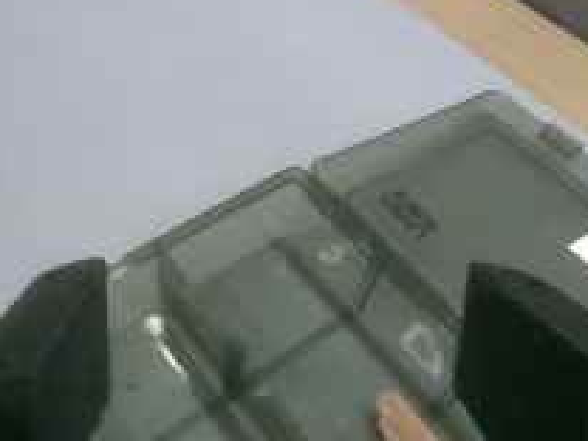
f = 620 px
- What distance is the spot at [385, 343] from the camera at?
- approx. 24.1cm
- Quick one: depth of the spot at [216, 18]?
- approx. 35.6cm
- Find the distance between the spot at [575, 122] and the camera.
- approx. 36.4cm
